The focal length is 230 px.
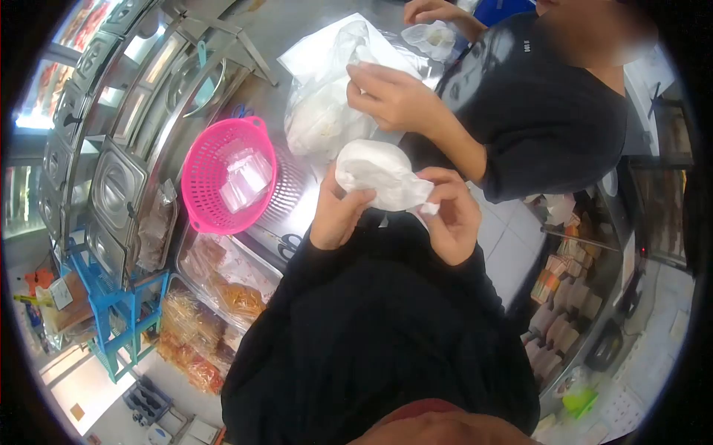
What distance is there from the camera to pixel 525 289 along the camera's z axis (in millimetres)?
1320

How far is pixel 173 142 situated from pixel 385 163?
25.11 inches

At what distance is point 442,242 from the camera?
24.0 centimetres

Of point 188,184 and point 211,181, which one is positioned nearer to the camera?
point 188,184

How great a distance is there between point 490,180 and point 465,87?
185 millimetres

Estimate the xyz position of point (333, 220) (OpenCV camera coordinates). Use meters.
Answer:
(-0.023, -0.001, 0.264)

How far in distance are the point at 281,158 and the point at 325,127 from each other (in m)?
0.186

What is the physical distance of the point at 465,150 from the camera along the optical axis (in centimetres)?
28.0

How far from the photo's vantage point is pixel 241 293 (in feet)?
1.629

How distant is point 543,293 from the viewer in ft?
4.008

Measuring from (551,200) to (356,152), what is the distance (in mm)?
1656

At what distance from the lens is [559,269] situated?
3.798ft

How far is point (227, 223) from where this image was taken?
0.425m

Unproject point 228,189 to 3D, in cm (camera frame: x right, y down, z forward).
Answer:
(-29.2, -7.6, 47.2)

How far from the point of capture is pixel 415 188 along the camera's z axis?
0.784 ft

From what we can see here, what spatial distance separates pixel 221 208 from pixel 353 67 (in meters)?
0.420

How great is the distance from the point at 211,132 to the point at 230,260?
1.017ft

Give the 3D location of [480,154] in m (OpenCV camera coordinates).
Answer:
(0.188, -0.100, 0.292)

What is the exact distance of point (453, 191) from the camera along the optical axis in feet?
0.680
